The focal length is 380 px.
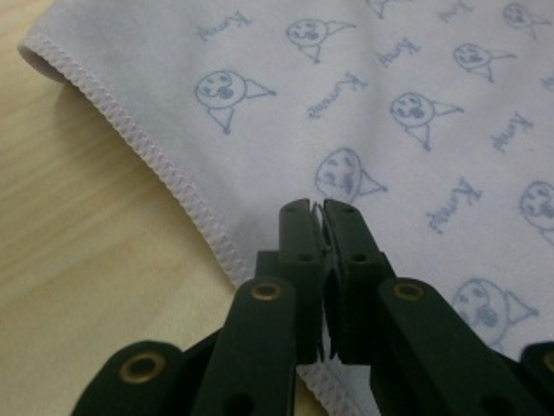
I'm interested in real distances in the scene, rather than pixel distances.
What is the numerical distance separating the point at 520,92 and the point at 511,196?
6.9 centimetres

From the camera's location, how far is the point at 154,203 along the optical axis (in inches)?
4.58

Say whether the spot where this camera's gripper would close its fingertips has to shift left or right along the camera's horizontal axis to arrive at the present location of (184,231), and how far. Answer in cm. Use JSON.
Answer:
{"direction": "left", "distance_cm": 3.7}

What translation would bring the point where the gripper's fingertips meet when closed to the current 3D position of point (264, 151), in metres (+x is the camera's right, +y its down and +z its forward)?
(-0.015, -0.027, 0.018)

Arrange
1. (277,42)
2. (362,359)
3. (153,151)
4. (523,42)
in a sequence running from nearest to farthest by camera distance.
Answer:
(362,359) → (153,151) → (277,42) → (523,42)

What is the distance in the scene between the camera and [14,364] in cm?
9.3

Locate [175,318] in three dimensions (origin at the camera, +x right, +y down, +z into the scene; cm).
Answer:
(-2.8, 3.1, 10.5)

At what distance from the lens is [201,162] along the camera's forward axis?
11.8 centimetres

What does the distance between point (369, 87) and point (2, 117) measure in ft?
0.462

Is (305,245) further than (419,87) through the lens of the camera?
No

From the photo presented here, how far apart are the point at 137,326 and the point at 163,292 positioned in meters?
0.011

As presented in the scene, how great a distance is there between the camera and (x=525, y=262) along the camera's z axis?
14.3 centimetres

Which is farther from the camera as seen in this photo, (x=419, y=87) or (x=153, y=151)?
(x=419, y=87)

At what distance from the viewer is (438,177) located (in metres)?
0.157

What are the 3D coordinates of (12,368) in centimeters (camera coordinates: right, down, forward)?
(-6.5, 4.0, 9.3)

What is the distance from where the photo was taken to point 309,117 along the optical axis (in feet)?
0.482

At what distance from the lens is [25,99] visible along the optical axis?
0.132m

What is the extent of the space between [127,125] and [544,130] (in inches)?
7.61

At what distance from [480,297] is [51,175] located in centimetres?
14.7

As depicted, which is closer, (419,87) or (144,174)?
(144,174)

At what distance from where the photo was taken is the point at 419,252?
131mm

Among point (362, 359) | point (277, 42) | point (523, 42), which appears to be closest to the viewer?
point (362, 359)

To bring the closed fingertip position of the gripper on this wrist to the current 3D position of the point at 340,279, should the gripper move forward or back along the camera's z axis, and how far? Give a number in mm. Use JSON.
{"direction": "back", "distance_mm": 34}

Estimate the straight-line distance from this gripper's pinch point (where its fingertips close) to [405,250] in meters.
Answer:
0.038

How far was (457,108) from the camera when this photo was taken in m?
0.178

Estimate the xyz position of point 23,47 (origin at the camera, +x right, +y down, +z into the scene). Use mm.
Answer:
(-77, -49, 114)

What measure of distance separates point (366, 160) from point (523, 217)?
7.4 cm
